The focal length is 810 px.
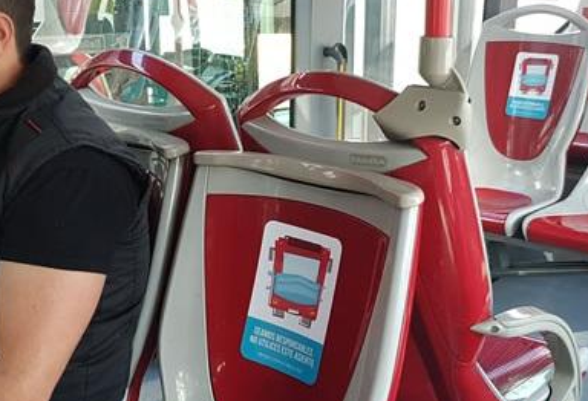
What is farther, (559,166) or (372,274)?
(559,166)

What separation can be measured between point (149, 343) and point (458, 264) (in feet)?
1.94

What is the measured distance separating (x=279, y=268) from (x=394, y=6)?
3.27 metres

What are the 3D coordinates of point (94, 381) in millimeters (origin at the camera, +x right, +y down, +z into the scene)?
(-341, 310, 1400)

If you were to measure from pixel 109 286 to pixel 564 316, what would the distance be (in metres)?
2.55

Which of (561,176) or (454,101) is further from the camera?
(561,176)

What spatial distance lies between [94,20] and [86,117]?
1623 millimetres

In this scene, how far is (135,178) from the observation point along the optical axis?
132 centimetres

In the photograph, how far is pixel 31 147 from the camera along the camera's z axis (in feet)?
4.16

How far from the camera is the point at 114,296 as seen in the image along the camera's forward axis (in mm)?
1376

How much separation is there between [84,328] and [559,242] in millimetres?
2085

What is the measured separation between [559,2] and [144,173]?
4.71m

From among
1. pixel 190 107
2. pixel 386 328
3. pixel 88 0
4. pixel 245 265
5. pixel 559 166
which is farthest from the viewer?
pixel 559 166

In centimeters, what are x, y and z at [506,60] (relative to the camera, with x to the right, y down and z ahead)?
(95, -62, 358)

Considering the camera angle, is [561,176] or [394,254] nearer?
[394,254]

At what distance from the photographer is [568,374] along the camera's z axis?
5.77ft

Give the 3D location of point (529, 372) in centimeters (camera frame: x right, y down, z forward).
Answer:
(55, 40, 189)

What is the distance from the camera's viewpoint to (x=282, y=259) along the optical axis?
4.28ft

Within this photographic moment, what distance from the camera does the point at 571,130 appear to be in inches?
134

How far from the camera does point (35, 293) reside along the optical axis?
47.5 inches

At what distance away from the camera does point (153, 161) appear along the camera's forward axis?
63.5 inches

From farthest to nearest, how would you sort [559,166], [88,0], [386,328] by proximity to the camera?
[559,166]
[88,0]
[386,328]

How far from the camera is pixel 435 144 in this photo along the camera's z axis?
144 centimetres
